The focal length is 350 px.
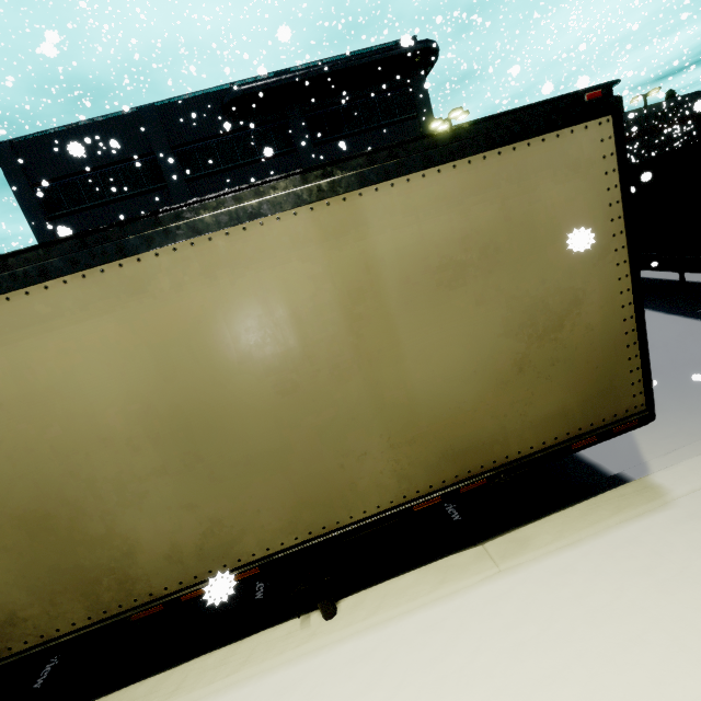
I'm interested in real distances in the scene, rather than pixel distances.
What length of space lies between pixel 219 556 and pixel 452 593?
2.11 m

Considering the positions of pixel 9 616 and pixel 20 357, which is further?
pixel 9 616

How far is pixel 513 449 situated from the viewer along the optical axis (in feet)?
10.0

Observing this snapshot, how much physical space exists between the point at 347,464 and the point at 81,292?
7.37 ft

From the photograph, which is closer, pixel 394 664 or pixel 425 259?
pixel 425 259

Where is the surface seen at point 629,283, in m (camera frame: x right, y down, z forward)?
(2.34, -0.56, 2.94)

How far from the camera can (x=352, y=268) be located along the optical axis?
2557mm

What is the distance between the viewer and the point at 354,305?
261 cm

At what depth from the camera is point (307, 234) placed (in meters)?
2.46

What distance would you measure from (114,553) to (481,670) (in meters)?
2.88

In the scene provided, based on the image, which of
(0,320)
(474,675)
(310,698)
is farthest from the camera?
(310,698)

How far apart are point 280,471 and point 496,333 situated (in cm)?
204

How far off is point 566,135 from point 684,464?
363 cm

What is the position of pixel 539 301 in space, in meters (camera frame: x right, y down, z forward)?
(1.53, -0.39, 2.84)

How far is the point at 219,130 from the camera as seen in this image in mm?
20766

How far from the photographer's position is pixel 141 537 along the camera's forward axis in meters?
2.68

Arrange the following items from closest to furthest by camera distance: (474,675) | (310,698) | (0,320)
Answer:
(0,320) → (474,675) → (310,698)

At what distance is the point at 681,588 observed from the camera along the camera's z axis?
2697 mm

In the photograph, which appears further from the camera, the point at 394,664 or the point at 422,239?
the point at 394,664

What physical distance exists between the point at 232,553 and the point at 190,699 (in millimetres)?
1419

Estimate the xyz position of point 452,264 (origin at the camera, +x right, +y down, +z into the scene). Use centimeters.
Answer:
(78, -65, 267)

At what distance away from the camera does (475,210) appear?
8.60 feet

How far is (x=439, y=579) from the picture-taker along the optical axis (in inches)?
132
